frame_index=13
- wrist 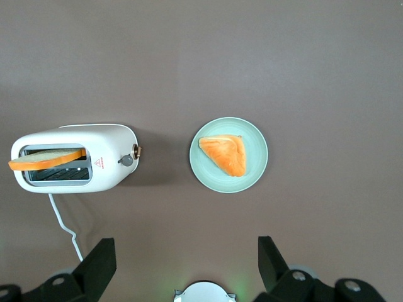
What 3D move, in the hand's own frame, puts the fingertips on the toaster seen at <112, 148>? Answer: left by 17.8 centimeters, then up by 1.7 centimeters, then forward by 33.9 centimeters
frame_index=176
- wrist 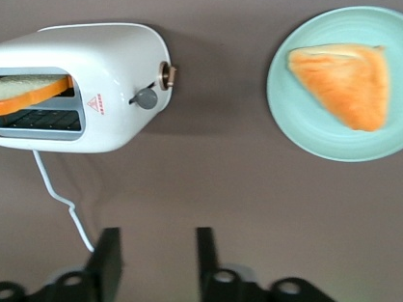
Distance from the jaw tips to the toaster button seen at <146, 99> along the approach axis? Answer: 25.6 centimeters
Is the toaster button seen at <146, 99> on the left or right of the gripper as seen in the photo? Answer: left
